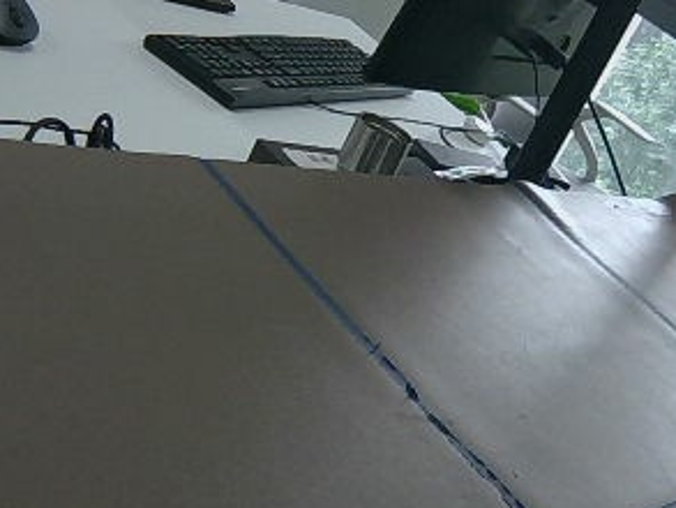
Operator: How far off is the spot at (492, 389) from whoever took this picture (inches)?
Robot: About 28.1 inches.
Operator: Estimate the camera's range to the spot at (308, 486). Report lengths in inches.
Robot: The camera is 21.3 inches from the spot at (308, 486).
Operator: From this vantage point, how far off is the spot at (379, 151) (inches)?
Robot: 40.0 inches.
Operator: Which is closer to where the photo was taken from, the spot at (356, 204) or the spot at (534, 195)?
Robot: That's the spot at (356, 204).
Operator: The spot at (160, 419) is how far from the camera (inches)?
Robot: Estimated at 21.1 inches.
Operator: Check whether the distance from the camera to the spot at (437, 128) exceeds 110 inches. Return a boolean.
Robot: false
